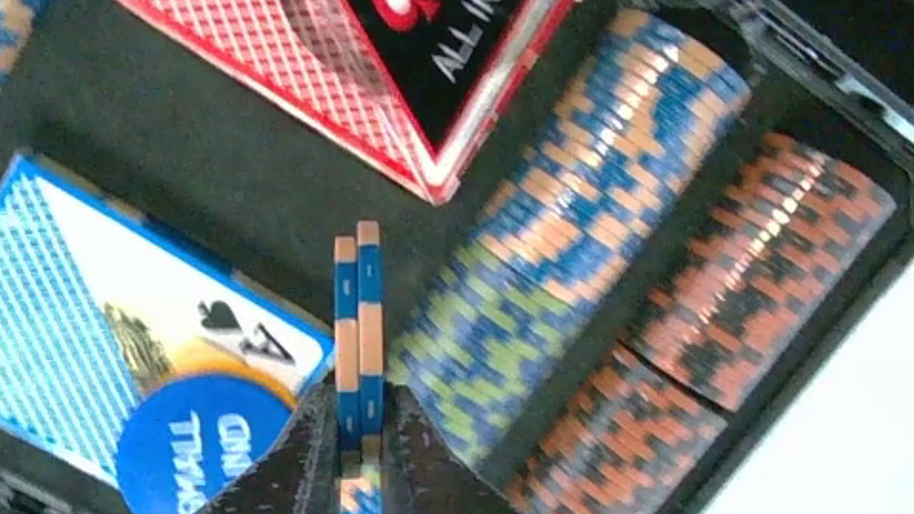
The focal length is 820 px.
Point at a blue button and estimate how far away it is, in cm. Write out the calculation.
Pixel: (204, 427)
Edges: (125, 496), (254, 383)
Size in the image = √((254 − 125)² + (496 − 383)²) = 171 px
True size ≈ 4.5 cm
Distance from the camera = focal length × true size ÷ size in the image = 820 × 4.5 ÷ 171 = 21.6 cm
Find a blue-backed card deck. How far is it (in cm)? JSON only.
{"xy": [86, 309], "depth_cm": 20.2}
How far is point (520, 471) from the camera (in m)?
0.23
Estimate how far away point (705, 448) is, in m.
0.22
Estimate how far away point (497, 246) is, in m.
0.20
